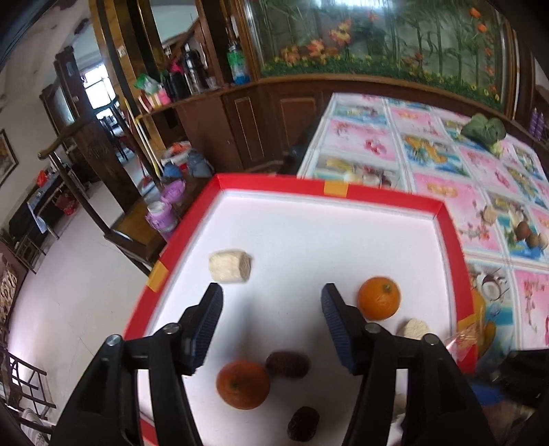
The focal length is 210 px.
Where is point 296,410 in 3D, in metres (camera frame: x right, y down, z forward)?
(0.016, 0.119, 0.103)

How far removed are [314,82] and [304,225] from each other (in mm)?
1206

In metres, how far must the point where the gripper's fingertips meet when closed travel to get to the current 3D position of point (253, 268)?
0.053

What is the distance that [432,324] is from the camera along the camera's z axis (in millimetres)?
123

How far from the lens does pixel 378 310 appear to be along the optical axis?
0.122 metres

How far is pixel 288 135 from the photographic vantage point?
1.366 meters

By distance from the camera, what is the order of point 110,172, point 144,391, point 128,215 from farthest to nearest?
point 128,215 → point 110,172 → point 144,391

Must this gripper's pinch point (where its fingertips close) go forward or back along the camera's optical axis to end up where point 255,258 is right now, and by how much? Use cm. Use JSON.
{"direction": "forward", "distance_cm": 5.6}

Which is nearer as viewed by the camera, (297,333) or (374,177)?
(297,333)

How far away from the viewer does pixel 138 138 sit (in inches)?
59.93

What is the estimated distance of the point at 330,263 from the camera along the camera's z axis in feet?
0.571

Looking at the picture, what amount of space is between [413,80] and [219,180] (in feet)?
4.427

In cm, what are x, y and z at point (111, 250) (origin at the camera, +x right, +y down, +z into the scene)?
(-137.9, 15.4, 141.9)

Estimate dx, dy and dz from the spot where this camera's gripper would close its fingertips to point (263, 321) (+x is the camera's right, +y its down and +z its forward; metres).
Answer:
(-0.007, 0.033, 0.018)

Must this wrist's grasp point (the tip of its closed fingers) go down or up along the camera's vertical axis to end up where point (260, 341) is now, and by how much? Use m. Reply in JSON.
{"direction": "down", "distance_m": 0.044}

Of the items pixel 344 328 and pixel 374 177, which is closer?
pixel 344 328

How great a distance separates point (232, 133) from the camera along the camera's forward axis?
1.310 metres

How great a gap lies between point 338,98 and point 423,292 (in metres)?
0.552

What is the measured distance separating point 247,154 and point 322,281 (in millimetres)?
1457

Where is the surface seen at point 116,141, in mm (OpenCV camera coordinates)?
(-2562, -1490, 2538)

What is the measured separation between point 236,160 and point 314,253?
1.436 meters

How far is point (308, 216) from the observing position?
21.2cm

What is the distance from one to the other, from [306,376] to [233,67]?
1482 mm

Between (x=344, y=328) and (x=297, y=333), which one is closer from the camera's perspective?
(x=344, y=328)

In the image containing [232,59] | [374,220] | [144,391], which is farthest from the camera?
[232,59]

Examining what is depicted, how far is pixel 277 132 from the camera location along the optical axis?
4.525 feet

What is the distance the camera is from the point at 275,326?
14.5cm
